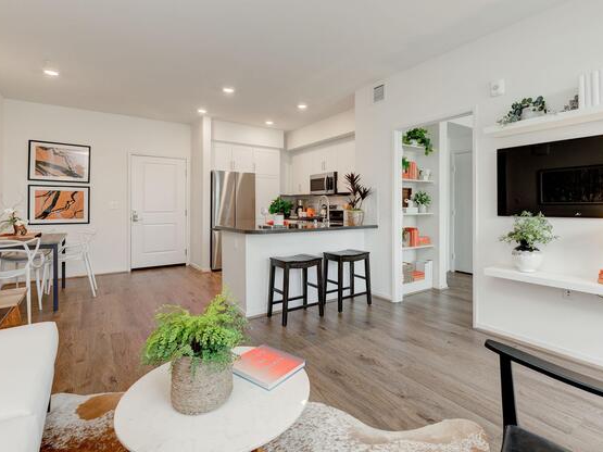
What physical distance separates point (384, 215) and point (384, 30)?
2.03 meters

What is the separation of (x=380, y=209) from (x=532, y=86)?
6.52 feet

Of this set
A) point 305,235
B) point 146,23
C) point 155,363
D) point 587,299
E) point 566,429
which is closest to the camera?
point 155,363

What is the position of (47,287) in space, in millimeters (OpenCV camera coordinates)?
(-3419, 826, 4565)

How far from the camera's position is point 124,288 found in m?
4.80

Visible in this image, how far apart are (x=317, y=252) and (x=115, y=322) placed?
7.40 ft

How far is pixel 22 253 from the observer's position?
3917 millimetres

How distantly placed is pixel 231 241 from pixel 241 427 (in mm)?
2843

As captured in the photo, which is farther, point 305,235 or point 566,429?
point 305,235

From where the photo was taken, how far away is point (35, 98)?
4.94m

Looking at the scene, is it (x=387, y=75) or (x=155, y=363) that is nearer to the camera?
(x=155, y=363)

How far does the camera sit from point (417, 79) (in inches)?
144

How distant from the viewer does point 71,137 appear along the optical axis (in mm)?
5423

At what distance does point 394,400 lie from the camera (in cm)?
199

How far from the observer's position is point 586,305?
8.10ft

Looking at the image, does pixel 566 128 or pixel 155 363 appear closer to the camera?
pixel 155 363

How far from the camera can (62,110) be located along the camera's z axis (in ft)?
17.6

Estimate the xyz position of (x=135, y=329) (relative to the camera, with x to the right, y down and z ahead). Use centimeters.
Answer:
(-157, 98, 319)

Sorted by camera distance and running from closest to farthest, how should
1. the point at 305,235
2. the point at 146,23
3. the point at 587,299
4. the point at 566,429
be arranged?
the point at 566,429
the point at 587,299
the point at 146,23
the point at 305,235

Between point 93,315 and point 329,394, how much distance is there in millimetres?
2831

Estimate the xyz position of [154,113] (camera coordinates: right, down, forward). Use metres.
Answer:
(-2.47, -1.90, 5.67)

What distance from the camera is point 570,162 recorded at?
2.52 meters

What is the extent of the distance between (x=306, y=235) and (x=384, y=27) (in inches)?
87.4
